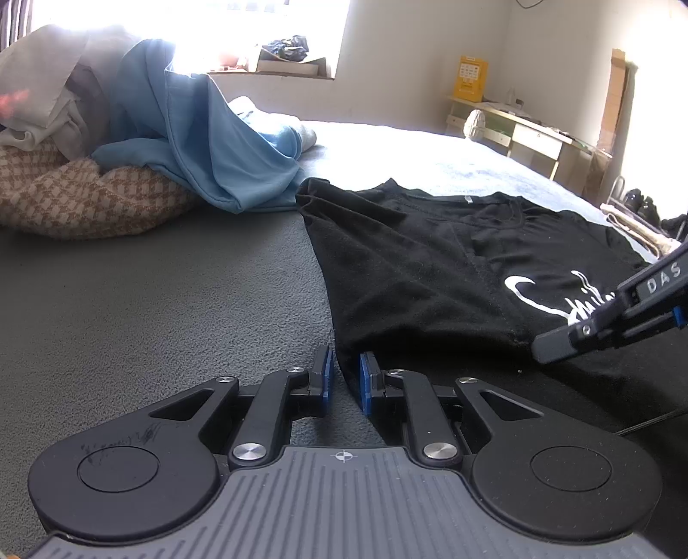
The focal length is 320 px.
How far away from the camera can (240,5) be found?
3.437ft

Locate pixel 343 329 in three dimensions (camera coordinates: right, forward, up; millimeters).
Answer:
(-1, 143, -28)

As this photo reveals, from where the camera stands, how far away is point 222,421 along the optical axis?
71mm

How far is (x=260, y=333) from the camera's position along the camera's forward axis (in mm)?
145

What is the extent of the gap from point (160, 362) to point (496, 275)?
22.1 cm

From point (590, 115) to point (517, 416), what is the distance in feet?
5.496

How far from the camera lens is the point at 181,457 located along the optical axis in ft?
0.163

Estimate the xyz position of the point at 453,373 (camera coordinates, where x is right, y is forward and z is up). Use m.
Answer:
(0.050, 0.137, -0.049)

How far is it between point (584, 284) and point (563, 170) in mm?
1274

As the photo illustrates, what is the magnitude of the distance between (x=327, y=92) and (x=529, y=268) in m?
1.358

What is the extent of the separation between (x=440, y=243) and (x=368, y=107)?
4.623ft

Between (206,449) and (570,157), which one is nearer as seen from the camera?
(206,449)

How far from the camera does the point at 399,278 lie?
17.3 cm

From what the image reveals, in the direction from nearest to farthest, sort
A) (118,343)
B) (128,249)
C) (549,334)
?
(118,343), (549,334), (128,249)

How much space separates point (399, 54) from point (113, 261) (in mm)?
1588

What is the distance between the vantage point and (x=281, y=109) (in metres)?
1.296

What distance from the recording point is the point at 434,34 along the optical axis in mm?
1257

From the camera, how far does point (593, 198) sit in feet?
3.741

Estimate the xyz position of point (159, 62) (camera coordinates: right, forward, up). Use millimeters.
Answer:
(-141, 170, 155)

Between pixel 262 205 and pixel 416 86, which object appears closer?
pixel 262 205

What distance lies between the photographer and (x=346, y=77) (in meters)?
1.287

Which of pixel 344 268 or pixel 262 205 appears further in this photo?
pixel 262 205

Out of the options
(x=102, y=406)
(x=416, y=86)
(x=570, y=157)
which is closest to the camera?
(x=102, y=406)
